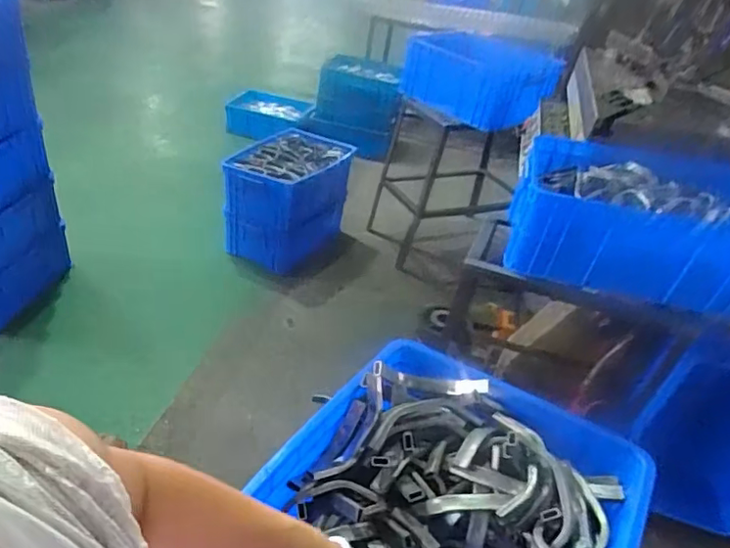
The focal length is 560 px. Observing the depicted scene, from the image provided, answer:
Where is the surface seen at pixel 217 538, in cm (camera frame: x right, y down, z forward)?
(-12.1, 21.9, 42.7)

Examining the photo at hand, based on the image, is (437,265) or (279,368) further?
(437,265)

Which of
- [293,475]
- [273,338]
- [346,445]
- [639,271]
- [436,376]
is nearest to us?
[293,475]

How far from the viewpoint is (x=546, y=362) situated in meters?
1.834

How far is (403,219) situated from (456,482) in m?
1.987

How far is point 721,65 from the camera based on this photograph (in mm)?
1811

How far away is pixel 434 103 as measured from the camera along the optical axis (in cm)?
224.3

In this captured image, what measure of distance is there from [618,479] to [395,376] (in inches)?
11.47

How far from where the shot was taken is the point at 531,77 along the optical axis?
212.7 centimetres

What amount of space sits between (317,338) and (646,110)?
1.158 metres

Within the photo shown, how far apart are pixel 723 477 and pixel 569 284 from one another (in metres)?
0.709

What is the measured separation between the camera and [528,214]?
1.399 metres

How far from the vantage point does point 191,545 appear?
41.8 centimetres

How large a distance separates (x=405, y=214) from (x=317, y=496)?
2050 millimetres

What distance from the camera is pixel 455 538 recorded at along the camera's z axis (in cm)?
69.6

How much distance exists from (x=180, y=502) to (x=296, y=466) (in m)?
0.251

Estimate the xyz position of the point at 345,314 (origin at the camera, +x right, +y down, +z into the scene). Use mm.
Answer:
(-85, 163, 2185)

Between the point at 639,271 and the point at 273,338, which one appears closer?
the point at 639,271

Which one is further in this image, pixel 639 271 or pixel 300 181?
pixel 300 181

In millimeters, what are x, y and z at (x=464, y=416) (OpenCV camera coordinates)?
(126, 191, 759)

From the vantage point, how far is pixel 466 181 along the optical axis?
289.7 cm

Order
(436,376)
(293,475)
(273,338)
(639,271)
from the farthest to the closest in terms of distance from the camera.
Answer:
(273,338) > (639,271) > (436,376) > (293,475)

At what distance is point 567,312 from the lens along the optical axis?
1.745m
